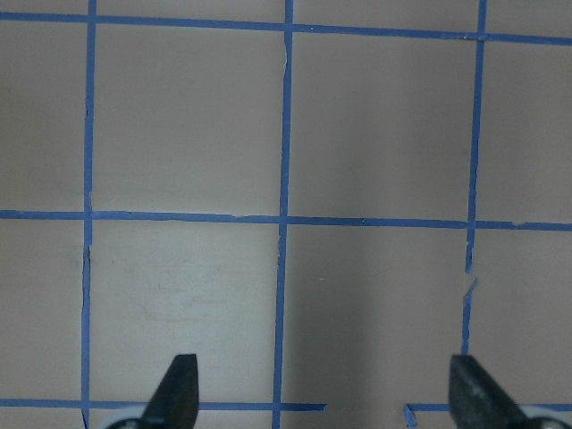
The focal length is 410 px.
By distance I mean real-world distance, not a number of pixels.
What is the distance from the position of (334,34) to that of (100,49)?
0.286 meters

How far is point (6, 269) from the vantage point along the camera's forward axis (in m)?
0.504

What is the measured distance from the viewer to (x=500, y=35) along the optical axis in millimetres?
522

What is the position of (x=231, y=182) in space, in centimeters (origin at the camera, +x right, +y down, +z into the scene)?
(-7.1, -4.1, 51.4)

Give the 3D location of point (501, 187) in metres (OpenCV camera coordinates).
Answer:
(0.273, -0.037, 0.529)

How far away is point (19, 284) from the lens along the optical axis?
50.5 cm

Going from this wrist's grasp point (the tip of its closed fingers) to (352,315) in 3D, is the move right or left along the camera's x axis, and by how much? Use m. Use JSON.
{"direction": "right", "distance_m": 0.069}

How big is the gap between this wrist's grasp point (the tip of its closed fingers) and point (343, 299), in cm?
37.2

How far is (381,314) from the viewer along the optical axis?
1.730 ft

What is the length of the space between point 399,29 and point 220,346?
456 mm

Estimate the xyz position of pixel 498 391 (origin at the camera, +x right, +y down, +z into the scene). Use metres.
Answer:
(0.060, 0.051, 0.119)

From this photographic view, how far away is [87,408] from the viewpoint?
51.4 cm

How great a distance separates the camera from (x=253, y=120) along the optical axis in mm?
512

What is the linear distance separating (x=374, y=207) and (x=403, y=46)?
8.03 inches

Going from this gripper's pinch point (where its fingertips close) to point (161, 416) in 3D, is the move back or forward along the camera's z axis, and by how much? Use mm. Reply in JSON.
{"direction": "back", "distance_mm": 50}

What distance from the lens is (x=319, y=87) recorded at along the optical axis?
515mm

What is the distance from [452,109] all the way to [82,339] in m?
0.543

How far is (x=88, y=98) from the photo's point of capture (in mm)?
502

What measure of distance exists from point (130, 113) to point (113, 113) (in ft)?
0.067

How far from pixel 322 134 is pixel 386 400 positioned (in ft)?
1.146

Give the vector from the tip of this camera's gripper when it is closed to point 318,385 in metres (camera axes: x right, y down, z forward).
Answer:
(0.026, 0.158, 0.367)

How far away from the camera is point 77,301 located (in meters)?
0.509
